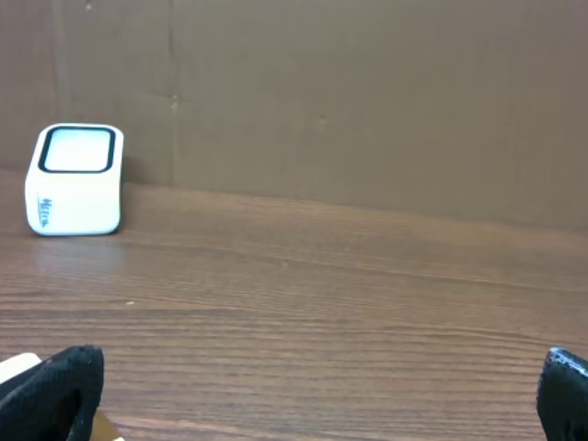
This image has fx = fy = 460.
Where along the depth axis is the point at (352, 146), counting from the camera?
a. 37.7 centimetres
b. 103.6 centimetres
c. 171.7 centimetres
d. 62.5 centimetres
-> d
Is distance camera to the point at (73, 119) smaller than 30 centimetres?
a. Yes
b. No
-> b
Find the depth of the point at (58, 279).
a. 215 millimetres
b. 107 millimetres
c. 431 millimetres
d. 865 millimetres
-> c
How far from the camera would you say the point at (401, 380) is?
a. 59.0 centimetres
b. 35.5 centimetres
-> b
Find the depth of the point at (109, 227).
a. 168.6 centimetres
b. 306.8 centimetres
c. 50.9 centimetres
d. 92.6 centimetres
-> c
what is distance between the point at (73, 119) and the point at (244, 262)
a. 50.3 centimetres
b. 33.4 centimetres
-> b
